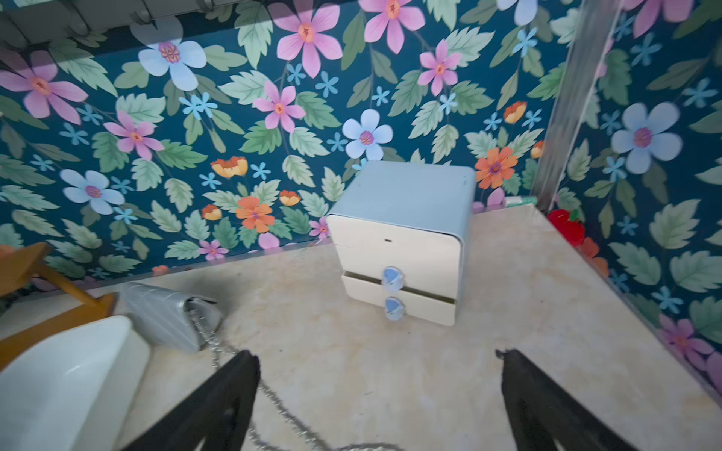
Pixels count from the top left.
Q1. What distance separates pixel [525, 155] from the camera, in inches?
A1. Roughly 18.8in.

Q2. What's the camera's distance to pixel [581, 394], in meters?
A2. Its depth is about 0.284m.

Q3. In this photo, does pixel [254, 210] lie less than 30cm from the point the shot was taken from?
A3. no

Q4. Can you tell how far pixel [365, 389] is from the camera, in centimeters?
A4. Roughly 31.7cm from the viewpoint.

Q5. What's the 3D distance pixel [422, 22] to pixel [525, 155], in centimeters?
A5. My estimate is 29.4cm.

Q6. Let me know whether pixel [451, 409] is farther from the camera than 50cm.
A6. no

